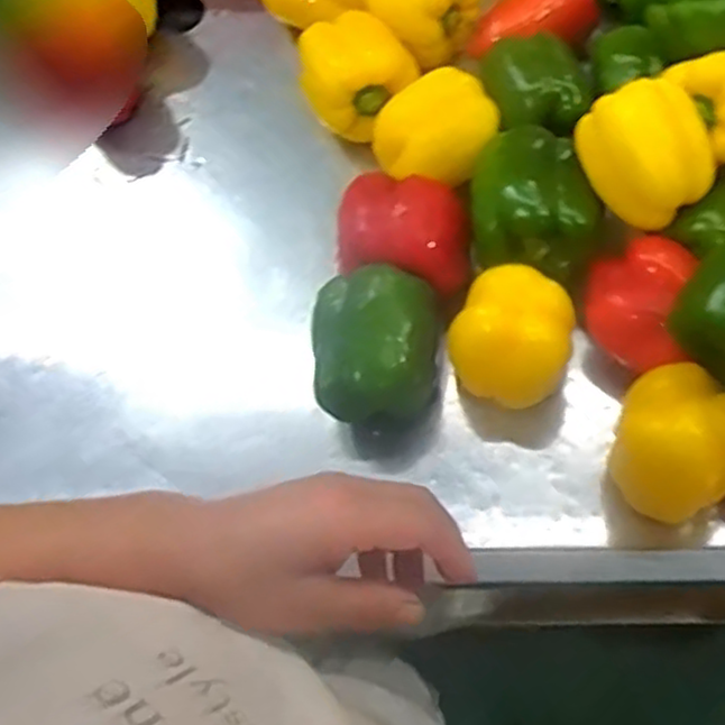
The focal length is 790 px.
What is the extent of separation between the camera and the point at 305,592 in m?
0.375

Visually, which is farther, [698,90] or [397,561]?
[698,90]

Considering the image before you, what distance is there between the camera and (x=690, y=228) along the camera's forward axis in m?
0.539

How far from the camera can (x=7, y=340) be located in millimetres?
716

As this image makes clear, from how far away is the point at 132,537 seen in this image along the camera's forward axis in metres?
0.388

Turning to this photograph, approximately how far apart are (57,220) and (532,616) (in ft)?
2.302

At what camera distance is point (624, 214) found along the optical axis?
1.796ft

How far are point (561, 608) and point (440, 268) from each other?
590mm

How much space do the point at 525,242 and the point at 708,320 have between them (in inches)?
6.74

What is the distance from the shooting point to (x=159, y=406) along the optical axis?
658 mm

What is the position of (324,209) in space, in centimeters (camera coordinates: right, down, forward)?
(-2.8, -13.4, 70.0)

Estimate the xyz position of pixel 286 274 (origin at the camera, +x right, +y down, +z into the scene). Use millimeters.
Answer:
(-58, -75, 685)

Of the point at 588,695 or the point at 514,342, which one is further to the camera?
the point at 588,695

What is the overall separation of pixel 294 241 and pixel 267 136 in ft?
0.370

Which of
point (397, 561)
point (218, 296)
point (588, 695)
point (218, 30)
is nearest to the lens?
point (397, 561)

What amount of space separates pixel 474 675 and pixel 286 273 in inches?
30.63

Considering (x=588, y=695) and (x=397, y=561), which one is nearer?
(x=397, y=561)

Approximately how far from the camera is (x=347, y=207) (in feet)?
1.923

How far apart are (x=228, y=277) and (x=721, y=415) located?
415 millimetres

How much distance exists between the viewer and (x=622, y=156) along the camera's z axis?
1.719ft

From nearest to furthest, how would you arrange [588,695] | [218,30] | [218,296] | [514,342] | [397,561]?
[397,561] → [514,342] → [218,296] → [218,30] → [588,695]

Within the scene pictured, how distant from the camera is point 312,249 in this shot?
689 mm

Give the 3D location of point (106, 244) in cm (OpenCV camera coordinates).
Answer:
(-21.0, -10.3, 72.7)
